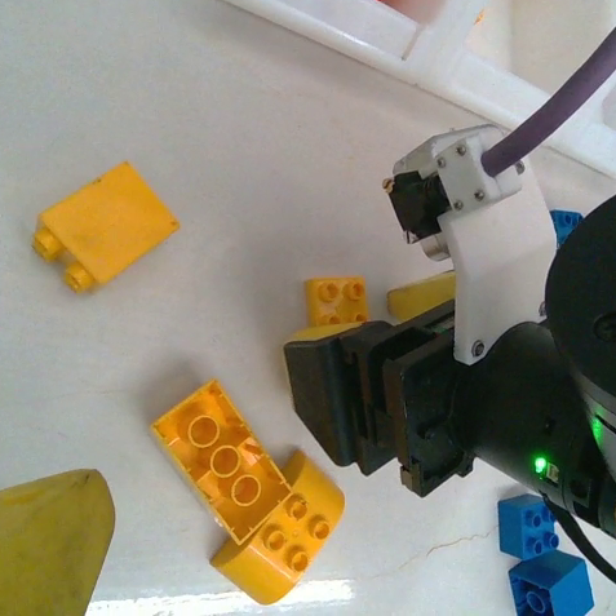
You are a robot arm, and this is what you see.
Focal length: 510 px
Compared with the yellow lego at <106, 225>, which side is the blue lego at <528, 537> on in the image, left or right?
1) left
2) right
2) right
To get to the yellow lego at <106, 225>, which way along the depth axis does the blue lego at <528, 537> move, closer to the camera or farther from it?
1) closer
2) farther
1) closer
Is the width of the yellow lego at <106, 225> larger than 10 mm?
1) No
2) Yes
2) Yes
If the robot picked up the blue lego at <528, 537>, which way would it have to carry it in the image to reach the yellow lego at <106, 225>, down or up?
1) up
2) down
1) up
